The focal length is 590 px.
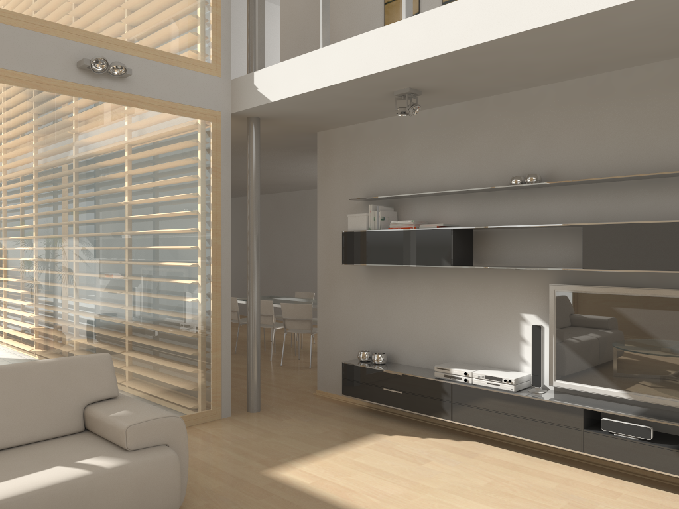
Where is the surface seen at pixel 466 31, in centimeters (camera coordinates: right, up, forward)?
(76, 134, 352)

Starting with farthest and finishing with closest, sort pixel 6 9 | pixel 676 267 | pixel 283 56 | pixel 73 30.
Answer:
pixel 283 56 > pixel 73 30 > pixel 6 9 > pixel 676 267

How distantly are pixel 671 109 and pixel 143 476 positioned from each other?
3.80 m

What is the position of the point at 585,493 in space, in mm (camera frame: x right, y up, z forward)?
(1499, -1458, 3587)

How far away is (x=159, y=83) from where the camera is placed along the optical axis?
474 cm

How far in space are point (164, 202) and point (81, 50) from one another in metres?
1.26

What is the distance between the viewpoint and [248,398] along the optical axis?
5387 mm

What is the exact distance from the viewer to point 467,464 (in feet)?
13.3

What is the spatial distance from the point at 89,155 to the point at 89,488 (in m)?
2.50

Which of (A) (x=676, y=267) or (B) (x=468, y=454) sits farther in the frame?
(B) (x=468, y=454)

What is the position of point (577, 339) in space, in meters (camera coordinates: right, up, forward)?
(1.65, -0.59, 4.08)

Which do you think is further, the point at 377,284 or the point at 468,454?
the point at 377,284

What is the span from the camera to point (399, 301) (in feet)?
17.4

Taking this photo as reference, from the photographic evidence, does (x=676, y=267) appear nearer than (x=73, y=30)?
Yes

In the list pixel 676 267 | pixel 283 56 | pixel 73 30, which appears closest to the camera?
pixel 676 267

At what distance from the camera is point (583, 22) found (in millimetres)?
3134

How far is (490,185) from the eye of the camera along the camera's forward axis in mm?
4647

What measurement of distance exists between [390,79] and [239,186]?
7.39m

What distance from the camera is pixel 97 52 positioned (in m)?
4.38

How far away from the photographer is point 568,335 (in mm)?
4123

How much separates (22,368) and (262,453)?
1.77m

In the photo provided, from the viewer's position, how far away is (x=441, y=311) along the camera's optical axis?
4.98m

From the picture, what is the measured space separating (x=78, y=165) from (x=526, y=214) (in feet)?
10.9
